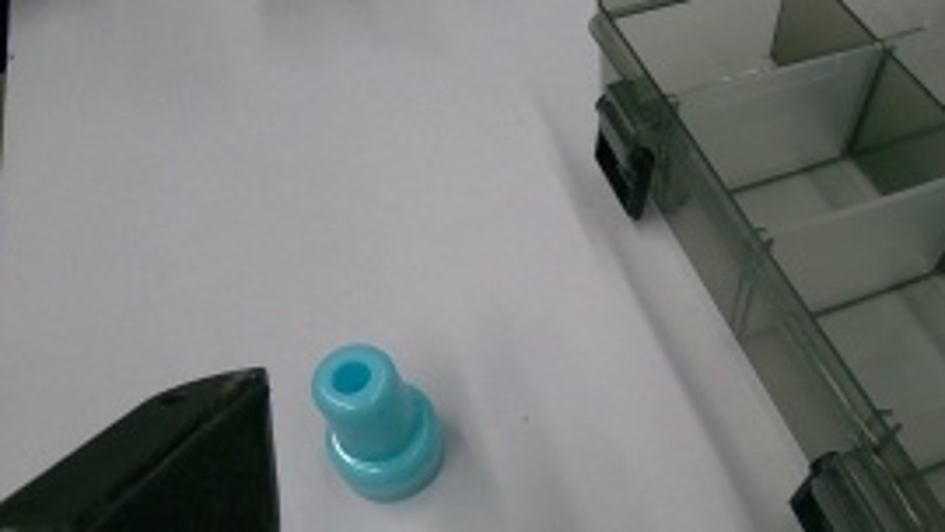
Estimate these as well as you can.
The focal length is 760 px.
the small blue stepped plug camera range ... 0.16 meters
